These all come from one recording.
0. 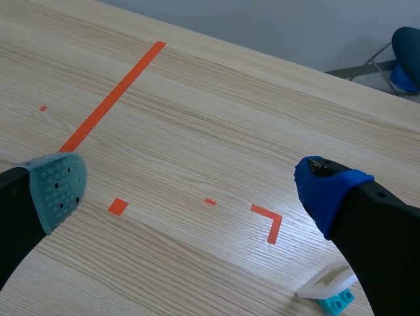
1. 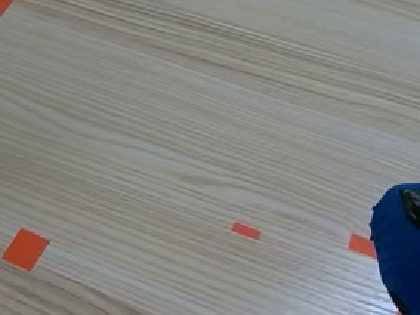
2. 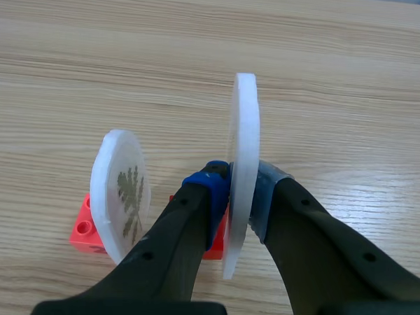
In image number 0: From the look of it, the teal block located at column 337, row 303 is 10.8 in from the camera.
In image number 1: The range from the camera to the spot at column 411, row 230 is 3.9 in.
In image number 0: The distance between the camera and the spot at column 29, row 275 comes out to 11.2 in.
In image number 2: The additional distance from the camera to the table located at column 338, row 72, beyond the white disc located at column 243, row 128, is 7.7 in.
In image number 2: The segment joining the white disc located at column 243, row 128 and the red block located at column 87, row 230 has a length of 4.6 in.
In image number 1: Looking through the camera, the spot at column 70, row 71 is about 14.5 in away.
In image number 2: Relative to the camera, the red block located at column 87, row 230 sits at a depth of 6.2 in.
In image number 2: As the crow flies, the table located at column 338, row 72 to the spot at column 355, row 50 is 2.1 in.
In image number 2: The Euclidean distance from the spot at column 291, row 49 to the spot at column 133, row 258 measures 11.6 in.
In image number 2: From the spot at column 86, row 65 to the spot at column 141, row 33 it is 2.8 in.
